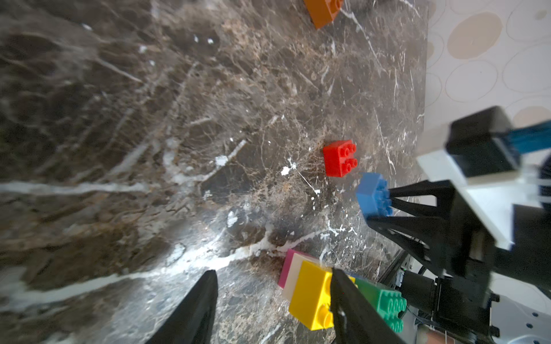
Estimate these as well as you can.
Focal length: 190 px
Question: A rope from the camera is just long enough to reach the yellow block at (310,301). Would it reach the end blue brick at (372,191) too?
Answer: no

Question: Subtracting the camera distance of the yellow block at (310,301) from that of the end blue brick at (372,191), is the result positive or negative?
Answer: positive

